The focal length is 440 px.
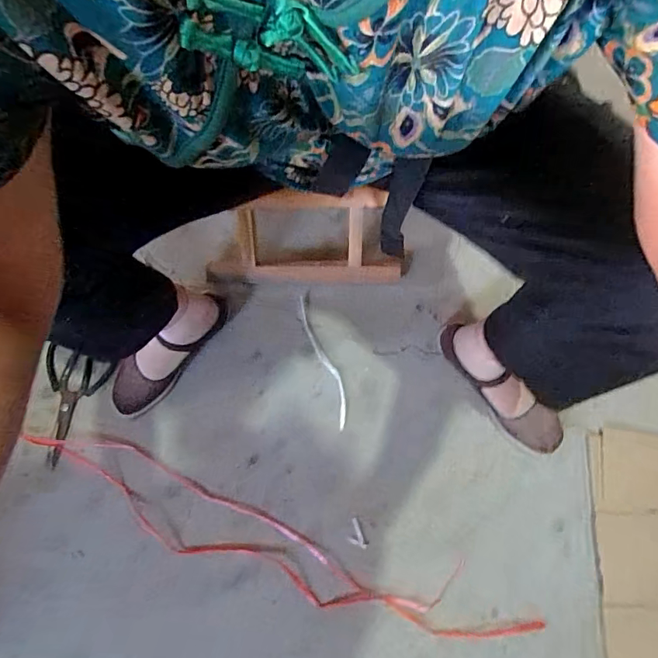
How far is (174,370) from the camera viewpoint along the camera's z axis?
657 mm

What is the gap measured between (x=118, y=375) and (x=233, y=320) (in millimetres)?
187

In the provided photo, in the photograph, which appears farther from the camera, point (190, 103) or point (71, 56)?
point (190, 103)

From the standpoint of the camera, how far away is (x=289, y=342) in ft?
2.270

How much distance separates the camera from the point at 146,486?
0.634 meters

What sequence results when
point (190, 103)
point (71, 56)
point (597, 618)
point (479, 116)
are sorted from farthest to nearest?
point (597, 618) → point (479, 116) → point (190, 103) → point (71, 56)

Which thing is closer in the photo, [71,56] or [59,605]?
[71,56]

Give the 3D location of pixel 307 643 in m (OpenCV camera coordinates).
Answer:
(-0.028, 0.416, 0.582)

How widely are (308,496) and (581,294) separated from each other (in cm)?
45.9

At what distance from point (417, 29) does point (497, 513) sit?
60.6 centimetres

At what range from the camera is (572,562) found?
587 mm

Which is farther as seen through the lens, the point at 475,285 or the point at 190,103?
the point at 475,285

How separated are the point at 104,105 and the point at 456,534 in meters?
0.628

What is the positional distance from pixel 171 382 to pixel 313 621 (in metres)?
0.384

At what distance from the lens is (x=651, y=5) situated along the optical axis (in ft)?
0.544

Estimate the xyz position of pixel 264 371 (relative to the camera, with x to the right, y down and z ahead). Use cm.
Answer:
(-9.9, 6.5, 68.2)

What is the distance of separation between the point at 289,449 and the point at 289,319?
0.653 ft

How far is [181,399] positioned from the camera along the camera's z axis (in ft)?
2.158

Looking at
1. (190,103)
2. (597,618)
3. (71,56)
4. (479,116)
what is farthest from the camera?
(597,618)

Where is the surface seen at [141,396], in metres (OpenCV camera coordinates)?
(-0.274, 0.099, 0.643)

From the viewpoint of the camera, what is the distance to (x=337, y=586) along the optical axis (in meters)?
0.596

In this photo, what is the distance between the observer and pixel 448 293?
0.688m

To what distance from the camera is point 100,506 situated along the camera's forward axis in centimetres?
64.8
